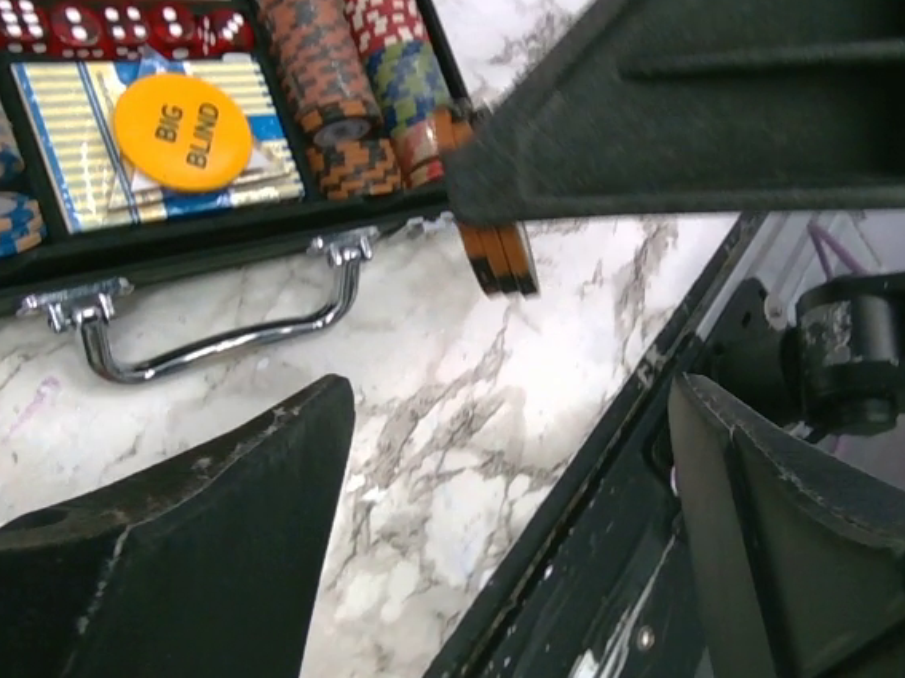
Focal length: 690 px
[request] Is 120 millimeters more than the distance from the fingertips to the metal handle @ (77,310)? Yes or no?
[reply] no
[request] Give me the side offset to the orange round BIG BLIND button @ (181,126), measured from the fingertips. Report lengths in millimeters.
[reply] left 132 millimeters
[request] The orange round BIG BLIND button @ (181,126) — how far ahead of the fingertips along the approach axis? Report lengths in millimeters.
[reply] around 141 millimeters
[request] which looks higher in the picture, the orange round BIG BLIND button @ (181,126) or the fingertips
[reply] the orange round BIG BLIND button @ (181,126)
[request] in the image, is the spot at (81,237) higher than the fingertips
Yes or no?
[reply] yes
